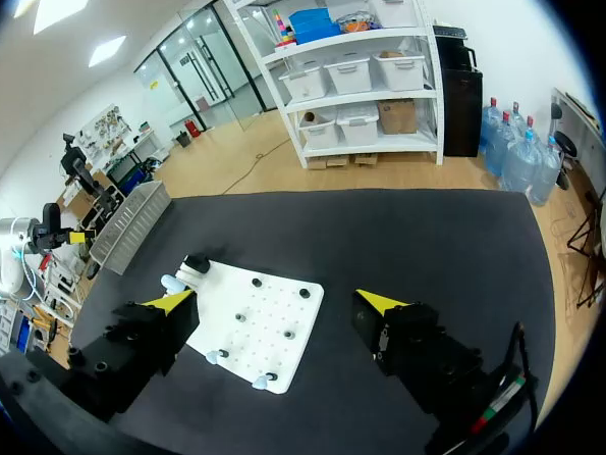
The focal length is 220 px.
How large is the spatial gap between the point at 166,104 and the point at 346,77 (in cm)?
417.1

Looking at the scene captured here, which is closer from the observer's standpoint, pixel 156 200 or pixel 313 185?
pixel 156 200

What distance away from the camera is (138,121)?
3.043m

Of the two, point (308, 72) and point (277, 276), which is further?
point (308, 72)

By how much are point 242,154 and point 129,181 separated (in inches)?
89.21

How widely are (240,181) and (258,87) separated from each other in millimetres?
2093

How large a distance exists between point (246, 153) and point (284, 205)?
2240 mm

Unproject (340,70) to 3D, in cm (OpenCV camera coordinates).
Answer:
(26.0, -96.5, 107.1)

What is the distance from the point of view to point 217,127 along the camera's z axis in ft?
12.179

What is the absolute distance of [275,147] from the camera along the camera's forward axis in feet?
7.455

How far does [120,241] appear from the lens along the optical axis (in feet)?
1.482

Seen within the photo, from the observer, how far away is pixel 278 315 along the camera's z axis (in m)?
0.276

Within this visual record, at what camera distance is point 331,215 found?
0.372 metres

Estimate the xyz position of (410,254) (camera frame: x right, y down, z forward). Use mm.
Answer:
(154, 39, 279)

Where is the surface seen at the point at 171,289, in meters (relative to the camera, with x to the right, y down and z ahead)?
(-0.216, 0.106, 0.302)

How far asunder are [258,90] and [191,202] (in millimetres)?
3330

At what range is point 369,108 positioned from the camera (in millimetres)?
1363

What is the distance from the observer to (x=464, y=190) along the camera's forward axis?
0.311 metres

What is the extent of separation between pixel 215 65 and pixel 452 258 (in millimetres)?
3306

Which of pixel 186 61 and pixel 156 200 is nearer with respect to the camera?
pixel 156 200

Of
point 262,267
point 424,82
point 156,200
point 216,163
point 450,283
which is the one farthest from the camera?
point 216,163

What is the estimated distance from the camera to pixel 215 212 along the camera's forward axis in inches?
19.12

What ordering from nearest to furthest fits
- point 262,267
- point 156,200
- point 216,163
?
point 262,267, point 156,200, point 216,163
